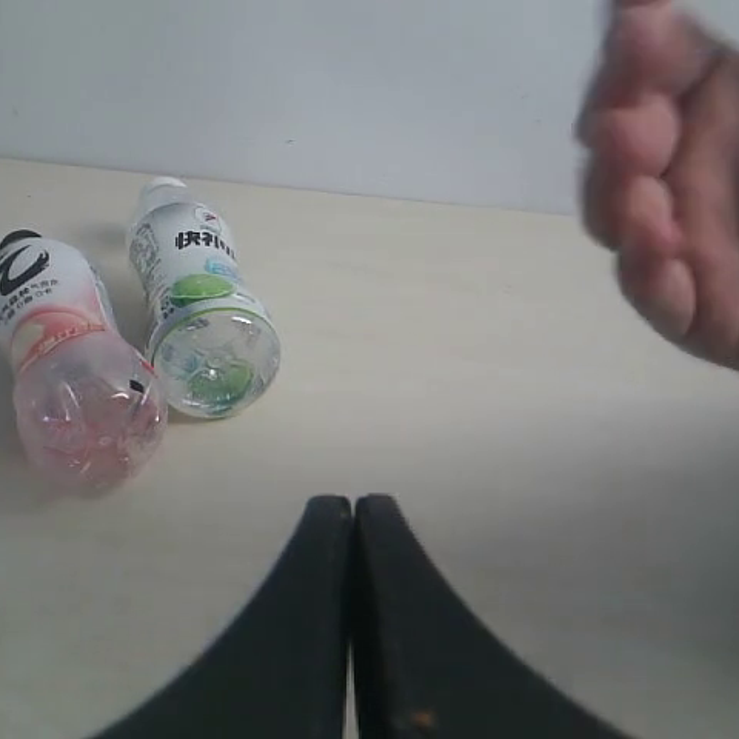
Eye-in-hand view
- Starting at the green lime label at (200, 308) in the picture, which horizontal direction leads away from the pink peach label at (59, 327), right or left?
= right
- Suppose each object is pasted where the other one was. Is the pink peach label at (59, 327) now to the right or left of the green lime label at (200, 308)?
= right
